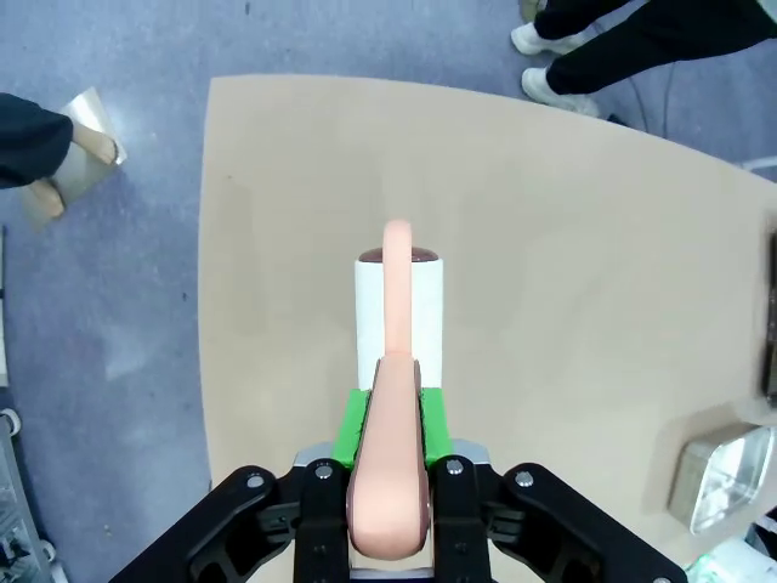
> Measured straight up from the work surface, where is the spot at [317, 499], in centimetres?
It's 23.5 centimeters up.
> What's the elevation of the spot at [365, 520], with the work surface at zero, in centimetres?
It's 24.0 centimeters up.
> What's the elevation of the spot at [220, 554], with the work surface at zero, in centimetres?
Its height is 24.5 centimeters.
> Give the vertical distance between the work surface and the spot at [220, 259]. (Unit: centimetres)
Its height is 0.0 centimeters.
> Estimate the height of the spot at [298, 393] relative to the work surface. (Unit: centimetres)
Its height is 0.0 centimeters.
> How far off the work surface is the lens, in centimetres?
The camera is at 33.8 centimeters.
